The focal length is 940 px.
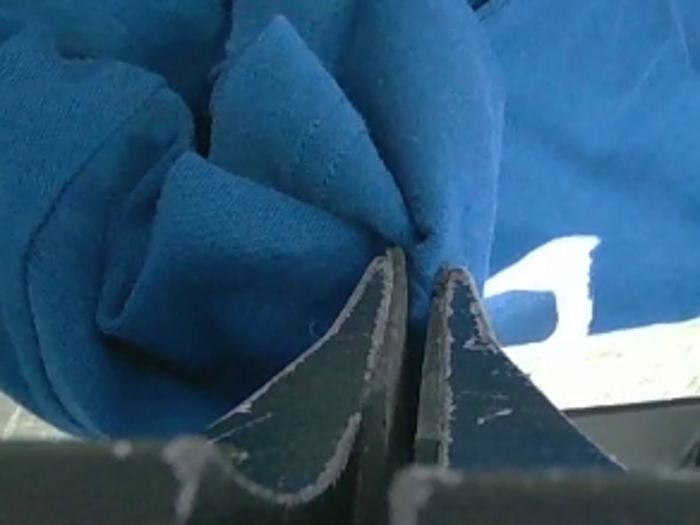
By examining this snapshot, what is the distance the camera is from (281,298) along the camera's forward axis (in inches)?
6.51

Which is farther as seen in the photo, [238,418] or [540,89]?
[540,89]

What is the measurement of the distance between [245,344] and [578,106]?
0.195 meters

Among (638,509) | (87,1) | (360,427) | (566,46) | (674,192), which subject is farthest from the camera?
(674,192)

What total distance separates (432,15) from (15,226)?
0.090m

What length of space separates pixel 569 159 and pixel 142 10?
0.172m

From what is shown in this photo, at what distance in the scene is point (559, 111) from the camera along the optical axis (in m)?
0.323

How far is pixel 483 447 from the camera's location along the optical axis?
0.079 m

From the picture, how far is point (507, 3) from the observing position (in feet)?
0.915

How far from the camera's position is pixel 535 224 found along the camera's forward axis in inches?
13.54

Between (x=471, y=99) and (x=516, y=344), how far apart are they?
0.718 feet

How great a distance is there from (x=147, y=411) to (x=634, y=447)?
35.5cm

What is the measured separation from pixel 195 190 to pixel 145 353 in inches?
1.68

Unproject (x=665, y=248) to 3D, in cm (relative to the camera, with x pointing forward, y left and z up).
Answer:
(39.8, -13.7, 0.6)

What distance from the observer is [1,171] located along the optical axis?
0.188m

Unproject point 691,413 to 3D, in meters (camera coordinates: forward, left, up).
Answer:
(0.510, -0.189, -0.084)

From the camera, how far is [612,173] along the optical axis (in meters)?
0.357

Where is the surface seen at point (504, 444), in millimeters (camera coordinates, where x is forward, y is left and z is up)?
(79, -13, -15)

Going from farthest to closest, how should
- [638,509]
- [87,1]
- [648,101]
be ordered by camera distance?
1. [648,101]
2. [87,1]
3. [638,509]

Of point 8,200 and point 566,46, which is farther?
point 566,46

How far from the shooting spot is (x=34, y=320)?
7.59 inches

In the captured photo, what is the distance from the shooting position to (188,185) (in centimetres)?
16.7

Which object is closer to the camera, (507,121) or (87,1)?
(87,1)
